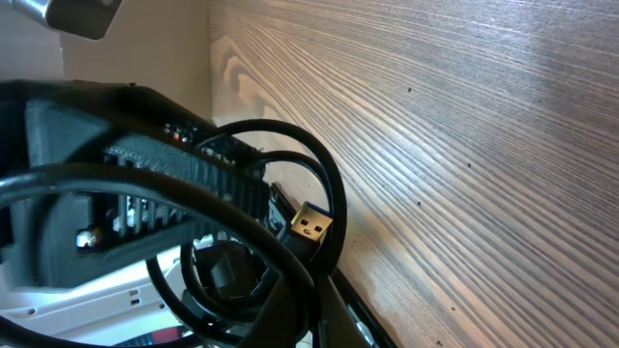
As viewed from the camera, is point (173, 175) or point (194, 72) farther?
point (194, 72)

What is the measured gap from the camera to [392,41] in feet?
0.86

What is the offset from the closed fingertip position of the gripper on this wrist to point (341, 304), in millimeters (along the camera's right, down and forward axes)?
(8, -5, -23)

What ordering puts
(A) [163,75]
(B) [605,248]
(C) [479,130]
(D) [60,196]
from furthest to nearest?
(A) [163,75], (C) [479,130], (B) [605,248], (D) [60,196]

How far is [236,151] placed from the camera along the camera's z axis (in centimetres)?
16.2

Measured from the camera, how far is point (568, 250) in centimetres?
17.9

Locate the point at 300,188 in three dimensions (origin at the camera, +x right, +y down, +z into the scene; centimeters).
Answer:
(-0.9, 2.2, 46.6)

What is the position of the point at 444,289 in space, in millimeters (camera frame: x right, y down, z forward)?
(117, 98, 264)

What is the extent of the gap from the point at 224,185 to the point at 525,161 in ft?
0.59

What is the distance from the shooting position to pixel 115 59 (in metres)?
0.68

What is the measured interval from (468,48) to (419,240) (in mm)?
159

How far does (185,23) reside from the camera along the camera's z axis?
707 millimetres

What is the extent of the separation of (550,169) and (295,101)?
310 millimetres

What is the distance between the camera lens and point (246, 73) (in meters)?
0.57

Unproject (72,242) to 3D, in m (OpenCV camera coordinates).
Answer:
(-0.081, 0.024, 0.107)

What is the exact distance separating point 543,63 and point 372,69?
0.14m

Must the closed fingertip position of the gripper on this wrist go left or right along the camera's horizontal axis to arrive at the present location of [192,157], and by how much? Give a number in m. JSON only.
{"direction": "left", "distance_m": 0.040}

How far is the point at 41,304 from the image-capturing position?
0.956 feet

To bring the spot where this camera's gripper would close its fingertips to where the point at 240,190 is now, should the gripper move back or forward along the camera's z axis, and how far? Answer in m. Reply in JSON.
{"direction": "forward", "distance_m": 0.026}

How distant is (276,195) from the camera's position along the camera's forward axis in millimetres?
519

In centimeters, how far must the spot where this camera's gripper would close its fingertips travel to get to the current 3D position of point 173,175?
6.0

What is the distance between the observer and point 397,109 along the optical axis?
0.897 ft

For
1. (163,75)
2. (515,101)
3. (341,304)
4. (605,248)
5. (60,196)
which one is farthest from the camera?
(163,75)

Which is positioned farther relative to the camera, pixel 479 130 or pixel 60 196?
pixel 479 130

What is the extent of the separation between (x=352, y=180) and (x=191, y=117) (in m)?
0.22

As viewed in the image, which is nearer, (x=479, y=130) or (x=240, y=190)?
(x=240, y=190)
